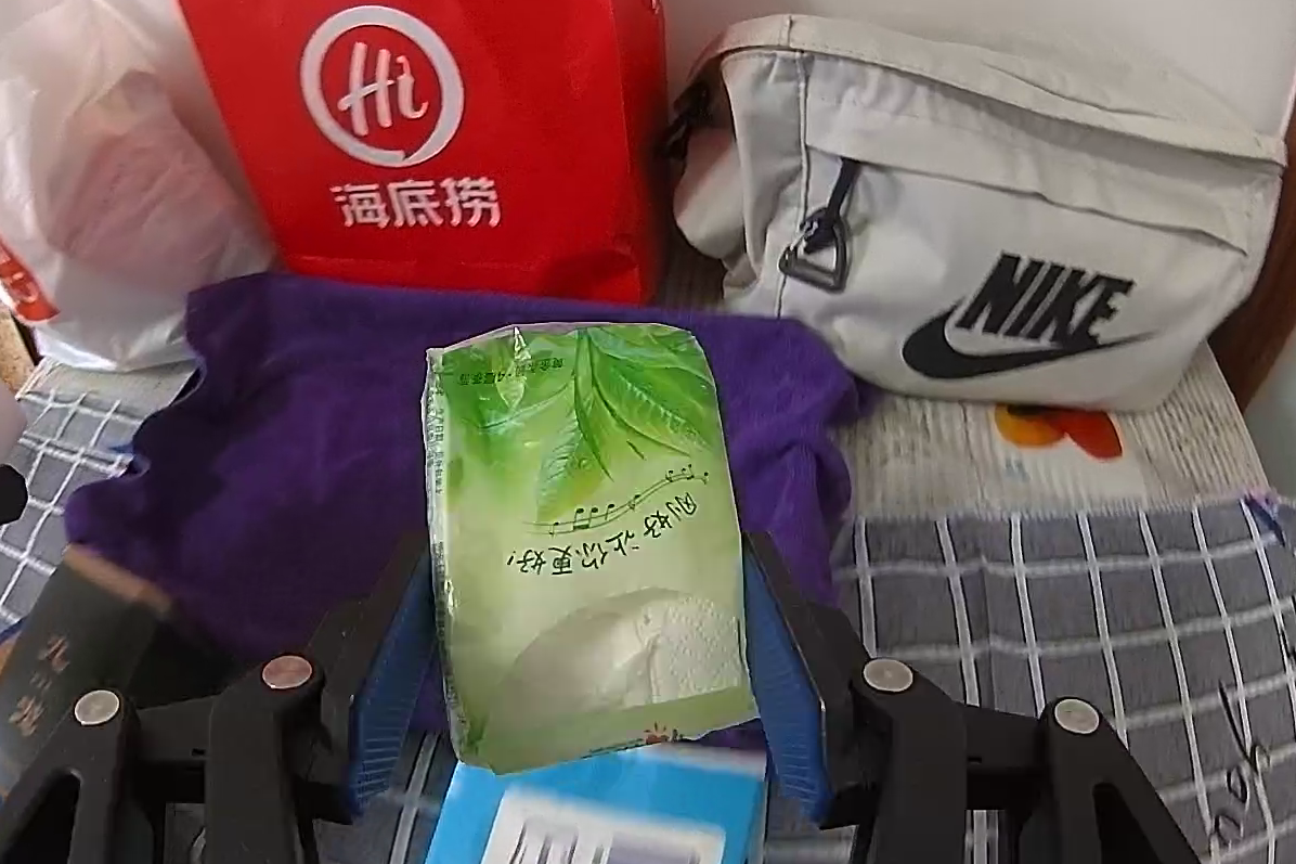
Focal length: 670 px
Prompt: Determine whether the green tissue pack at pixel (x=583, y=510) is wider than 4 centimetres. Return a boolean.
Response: true

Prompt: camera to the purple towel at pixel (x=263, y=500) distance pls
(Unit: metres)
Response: Around 0.311 metres.

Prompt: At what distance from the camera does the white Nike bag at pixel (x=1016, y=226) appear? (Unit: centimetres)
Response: The depth is 24.8 centimetres.

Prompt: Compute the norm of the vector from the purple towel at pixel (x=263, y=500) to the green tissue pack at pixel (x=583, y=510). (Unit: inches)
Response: They're about 10.4 inches apart.

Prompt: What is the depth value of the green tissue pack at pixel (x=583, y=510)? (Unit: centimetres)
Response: That's 10.9 centimetres.

